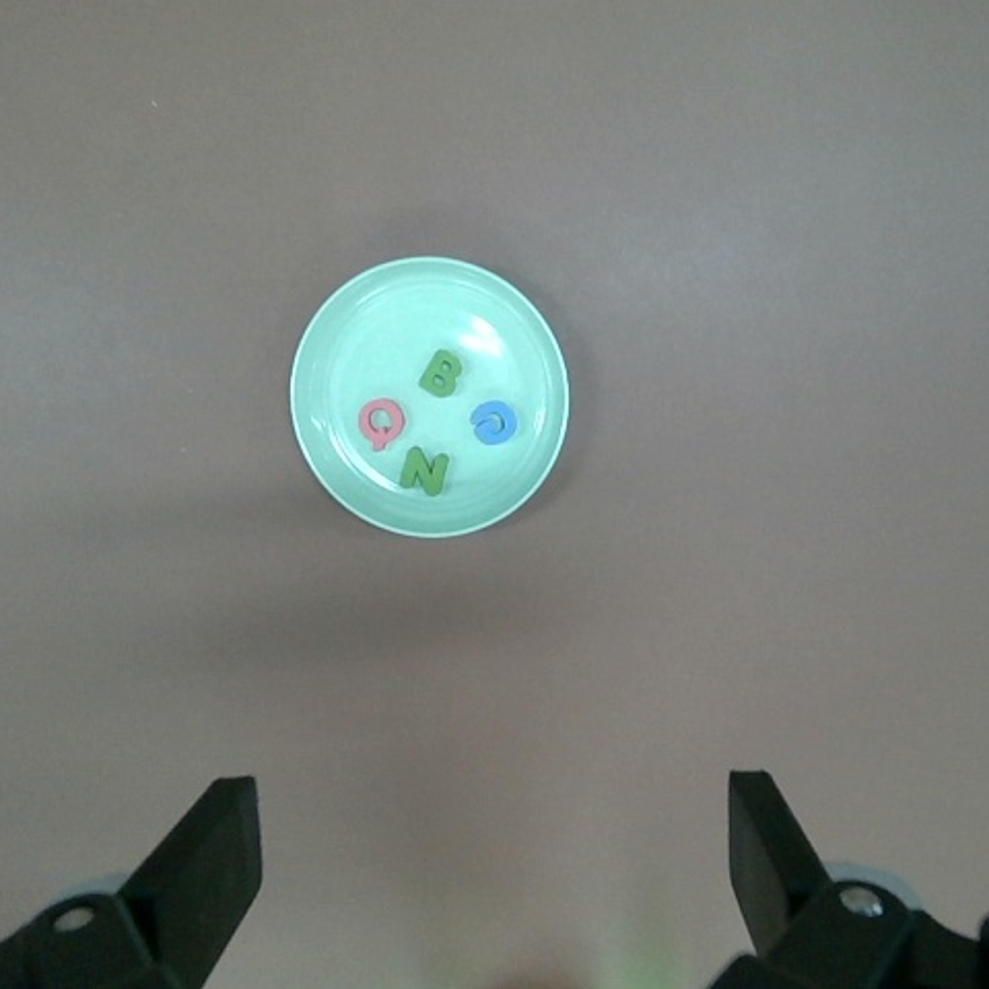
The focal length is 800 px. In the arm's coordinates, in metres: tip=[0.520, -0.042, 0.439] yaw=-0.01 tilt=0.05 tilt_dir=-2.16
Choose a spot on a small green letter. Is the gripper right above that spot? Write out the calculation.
Small green letter: pixel (421, 472)
Spot straight below the gripper: (543, 481)
Offset right in the image ~ -0.091 m
Offset up in the image ~ 0.009 m
Image right, in the arm's axes = (cos(yaw), sin(yaw)) = (cos(-0.01), sin(-0.01)) = (1.000, -0.010)
Image up, in the arm's axes = (-sin(yaw), cos(yaw)) = (0.010, 1.000)
Move = offset right * image right + offset up * image up = -0.091 * (1.000, -0.010) + 0.009 * (0.010, 1.000) = (-0.091, 0.010) m
New position = tip + move = (0.520, -0.042) + (-0.091, 0.010) = (0.429, -0.032) m
Distance to move = sqrt((-0.091)**2 + 0.010**2) = 0.092 m
Lined up (within 0.02 m)? 0.092 >= 0.02, so no
